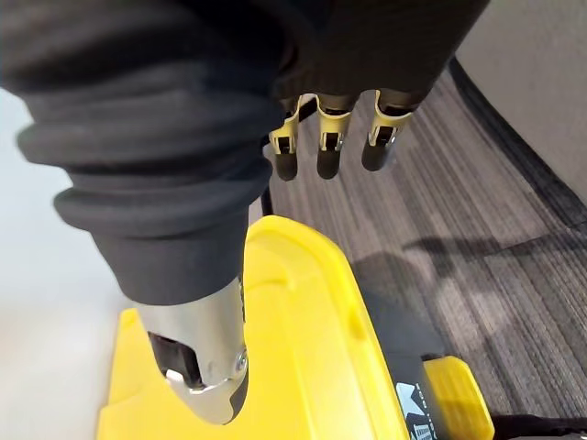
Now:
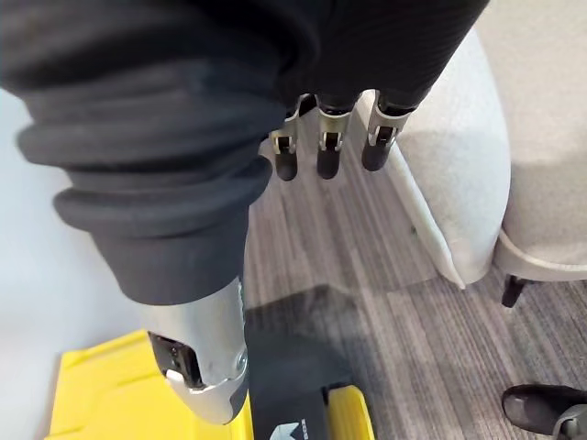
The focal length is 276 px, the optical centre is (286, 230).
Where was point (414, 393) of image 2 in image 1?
[534, 368]
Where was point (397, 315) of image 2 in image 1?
[501, 280]
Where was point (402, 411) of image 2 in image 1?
[520, 390]
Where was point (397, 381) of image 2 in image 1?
[510, 356]
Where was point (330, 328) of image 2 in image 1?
[413, 299]
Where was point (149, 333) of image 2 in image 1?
on the gripper
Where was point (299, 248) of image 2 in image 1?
[363, 217]
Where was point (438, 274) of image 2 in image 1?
[551, 230]
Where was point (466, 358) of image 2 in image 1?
out of view
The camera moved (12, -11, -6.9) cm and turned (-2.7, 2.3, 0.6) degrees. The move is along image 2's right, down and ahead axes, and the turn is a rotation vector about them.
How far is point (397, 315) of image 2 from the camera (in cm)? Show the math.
Same point in image 1: (501, 280)
Lens distortion: small
Corrected for the turn = (501, 280) rotated by (2.7, -2.3, -0.6) degrees = (483, 263)
Shift in x = 483 - 397 = 86 px
Pixels from centre = 483 - 286 = 197 px
Depth = (focal length * move right - pixels from centre * move ahead) / shift = (276 * 12 - 197 * (-6.9)) / 86 = (3312 - (-1359.3)) / 86 = 4671.3 / 86 = 54.3 cm
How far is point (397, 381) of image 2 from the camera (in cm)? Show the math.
Same point in image 1: (510, 356)
Lens distortion: small
Corrected for the turn = (510, 356) rotated by (2.7, -2.3, -0.6) degrees = (489, 335)
Shift in x = 489 - 397 = 92 px
Pixels from centre = 489 - 286 = 203 px
Depth = (focal length * move right - pixels from centre * move ahead) / shift = (276 * 12 - 203 * (-6.9)) / 92 = (3312 - (-1400.7)) / 92 = 4712.7 / 92 = 51.2 cm
